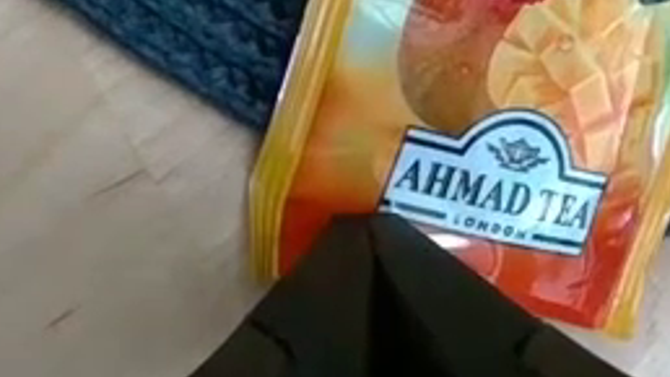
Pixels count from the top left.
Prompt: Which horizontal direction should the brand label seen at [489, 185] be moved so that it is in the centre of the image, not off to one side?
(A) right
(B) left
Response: B

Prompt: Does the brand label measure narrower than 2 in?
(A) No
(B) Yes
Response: B

